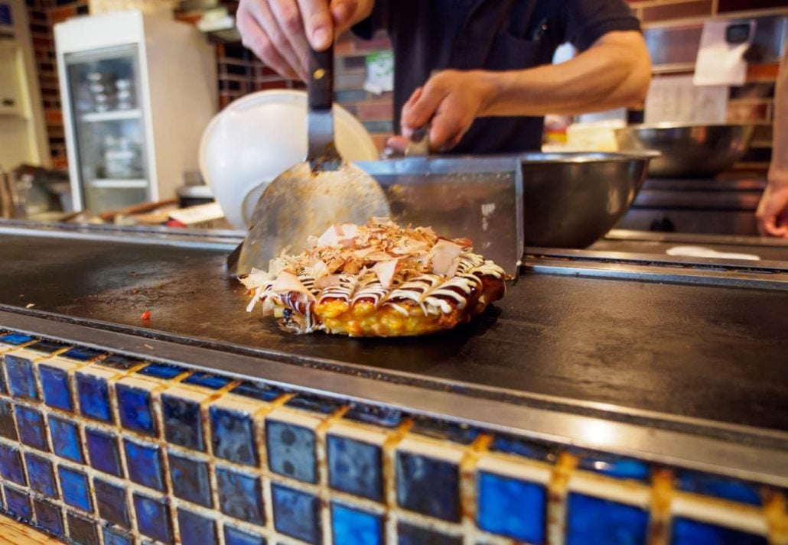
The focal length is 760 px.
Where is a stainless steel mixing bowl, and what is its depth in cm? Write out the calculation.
Location: (688, 147)
Opposite edges: (619, 145), (746, 148)
Size in the image = sqrt((746 - 619)^2 + (148 - 145)^2) = 127 px
Actual size ≈ 25.4 cm
Depth = focal length * actual size / size in the image = 760 * 25.4 / 127 = 152.0 cm
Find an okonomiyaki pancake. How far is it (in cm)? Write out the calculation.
Location: (376, 282)
Opposite edges: (248, 289), (503, 277)
Size in the image = sqrt((503 - 248)^2 + (289 - 277)^2) = 255 px
Actual size ≈ 19.9 cm
Depth = focal length * actual size / size in the image = 760 * 19.9 / 255 = 59.3 cm
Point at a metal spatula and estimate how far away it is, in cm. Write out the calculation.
Location: (310, 186)
Opposite edges: (267, 267), (332, 46)
Size in the image = sqrt((332 - 267)^2 + (267 - 46)^2) = 230 px
Actual size ≈ 22.7 cm
Depth = focal length * actual size / size in the image = 760 * 22.7 / 230 = 75.0 cm
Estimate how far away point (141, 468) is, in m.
0.540
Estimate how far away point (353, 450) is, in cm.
48.3
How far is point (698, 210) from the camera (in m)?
1.540
